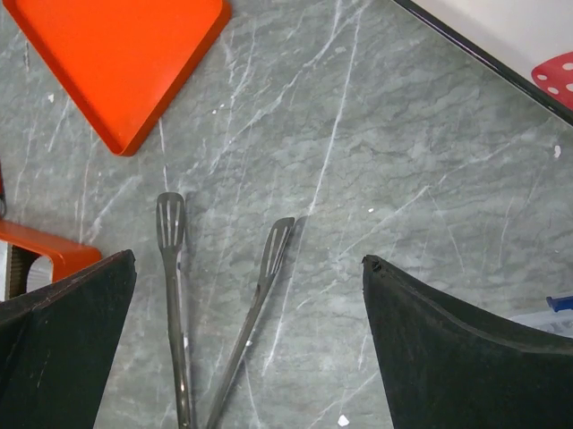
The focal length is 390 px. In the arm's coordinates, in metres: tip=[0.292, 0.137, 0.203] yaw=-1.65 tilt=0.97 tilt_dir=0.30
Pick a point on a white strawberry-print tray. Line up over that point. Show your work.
White strawberry-print tray: pixel (560, 40)
Where the gripper would land: (369, 236)
Gap right in the picture ≈ 0.127 m
Gap up in the picture ≈ 0.131 m
Picture right, in the arm's axes = (cos(yaw), sin(yaw)) = (cos(-1.65), sin(-1.65)) = (-0.079, -0.997)
Picture up, in the arm's axes = (-sin(yaw), cos(yaw)) = (0.997, -0.079)
Move = gap right · picture right + gap up · picture up = 0.127 · (-0.079, -0.997) + 0.131 · (0.997, -0.079) = (0.121, -0.137) m
Target = tip + move = (0.292, 0.137) + (0.121, -0.137) = (0.413, 0.000) m
Distance to move = √(0.121² + (-0.137)²) = 0.183 m
Lined up before moving (within 0.02 m)? 0.183 ≥ 0.02, so no
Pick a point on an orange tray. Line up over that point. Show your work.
Orange tray: pixel (123, 48)
Where the gripper would land: (369, 236)
Gap right in the picture ≈ -0.272 m
Gap up in the picture ≈ 0.207 m
Picture right, in the arm's axes = (cos(yaw), sin(yaw)) = (cos(-1.65), sin(-1.65)) = (-0.079, -0.997)
Picture up, in the arm's axes = (-sin(yaw), cos(yaw)) = (0.997, -0.079)
Move = gap right · picture right + gap up · picture up = -0.272 · (-0.079, -0.997) + 0.207 · (0.997, -0.079) = (0.228, 0.255) m
Target = tip + move = (0.292, 0.137) + (0.228, 0.255) = (0.520, 0.392) m
Distance to move = √(0.228² + 0.255²) = 0.342 m
Lined up before moving (within 0.02 m)? 0.342 ≥ 0.02, so no
